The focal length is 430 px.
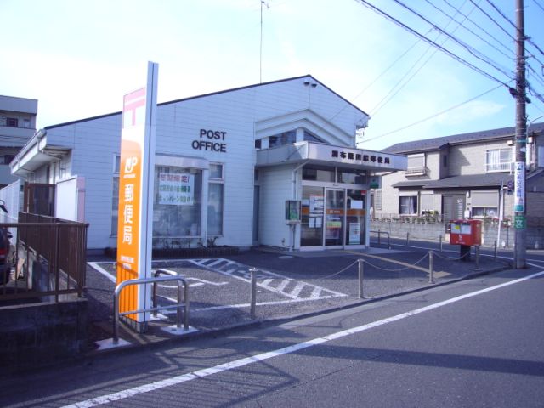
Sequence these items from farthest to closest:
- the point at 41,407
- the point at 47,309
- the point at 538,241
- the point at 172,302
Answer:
the point at 538,241 → the point at 172,302 → the point at 47,309 → the point at 41,407

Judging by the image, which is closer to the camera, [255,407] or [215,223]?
[255,407]

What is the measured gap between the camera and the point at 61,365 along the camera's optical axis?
195 inches

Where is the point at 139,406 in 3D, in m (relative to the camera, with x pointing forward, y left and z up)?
(3.97, 1.23, -1.88)

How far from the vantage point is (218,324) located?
22.1ft

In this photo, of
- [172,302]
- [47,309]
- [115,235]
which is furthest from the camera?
[115,235]

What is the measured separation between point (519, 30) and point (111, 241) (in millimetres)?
15387

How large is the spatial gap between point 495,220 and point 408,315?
22070 millimetres

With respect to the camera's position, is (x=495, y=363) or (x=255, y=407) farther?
(x=495, y=363)

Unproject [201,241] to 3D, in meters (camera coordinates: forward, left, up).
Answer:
(14.82, 2.46, -1.31)

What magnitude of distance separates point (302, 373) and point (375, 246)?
15.4 meters

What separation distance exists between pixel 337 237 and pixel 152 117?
11574 mm

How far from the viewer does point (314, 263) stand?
1327cm

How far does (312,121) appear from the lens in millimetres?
18281

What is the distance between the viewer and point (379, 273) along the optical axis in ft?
41.0

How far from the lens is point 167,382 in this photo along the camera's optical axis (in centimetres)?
456

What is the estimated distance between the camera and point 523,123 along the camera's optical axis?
15.0 metres

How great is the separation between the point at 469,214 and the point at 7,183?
3891 cm

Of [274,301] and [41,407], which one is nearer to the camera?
[41,407]

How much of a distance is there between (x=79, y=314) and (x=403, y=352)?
4110 mm

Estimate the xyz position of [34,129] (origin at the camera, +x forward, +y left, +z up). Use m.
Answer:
(41.03, 22.78, 7.13)

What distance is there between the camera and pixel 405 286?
10.8 meters

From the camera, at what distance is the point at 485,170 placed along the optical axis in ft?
102
